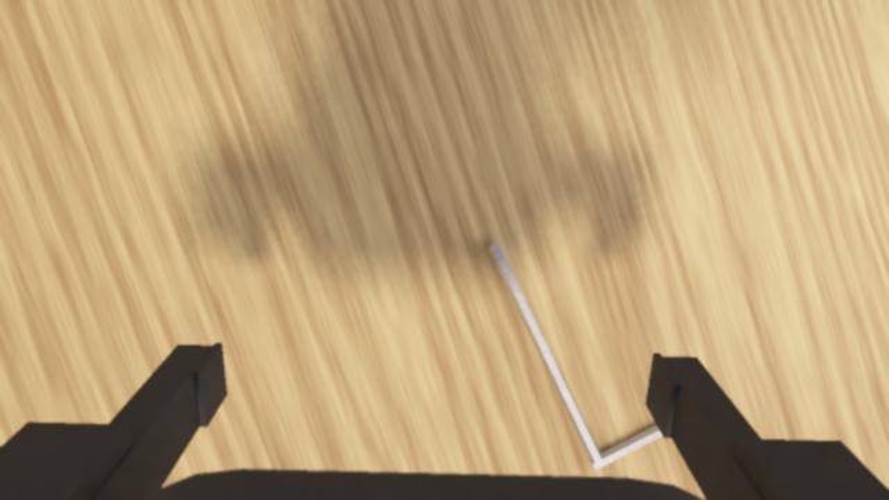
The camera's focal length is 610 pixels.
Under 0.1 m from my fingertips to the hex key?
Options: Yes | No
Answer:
Yes
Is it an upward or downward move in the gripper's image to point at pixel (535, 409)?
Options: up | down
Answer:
down
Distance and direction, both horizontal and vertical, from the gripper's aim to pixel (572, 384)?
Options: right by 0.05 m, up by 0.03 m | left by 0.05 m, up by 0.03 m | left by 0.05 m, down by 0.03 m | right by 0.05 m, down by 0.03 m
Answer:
right by 0.05 m, down by 0.03 m
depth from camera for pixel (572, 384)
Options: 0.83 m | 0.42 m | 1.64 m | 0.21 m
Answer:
0.21 m
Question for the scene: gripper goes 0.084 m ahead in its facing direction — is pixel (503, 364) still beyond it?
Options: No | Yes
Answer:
No
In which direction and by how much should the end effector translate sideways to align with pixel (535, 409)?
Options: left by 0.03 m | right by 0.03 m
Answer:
right by 0.03 m
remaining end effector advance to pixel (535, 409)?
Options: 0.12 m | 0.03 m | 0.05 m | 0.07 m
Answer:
0.05 m
